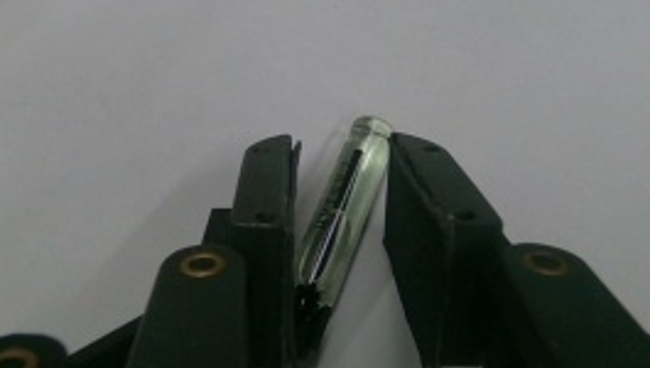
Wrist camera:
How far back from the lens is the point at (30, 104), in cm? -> Around 12.0 cm.
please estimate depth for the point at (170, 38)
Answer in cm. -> I'd say 13.3 cm.
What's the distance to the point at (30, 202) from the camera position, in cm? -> Approximately 11.0 cm.
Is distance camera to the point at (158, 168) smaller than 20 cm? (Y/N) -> Y
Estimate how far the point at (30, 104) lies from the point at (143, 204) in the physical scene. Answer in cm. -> Roughly 3.9 cm.
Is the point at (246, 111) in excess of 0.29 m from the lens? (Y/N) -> N
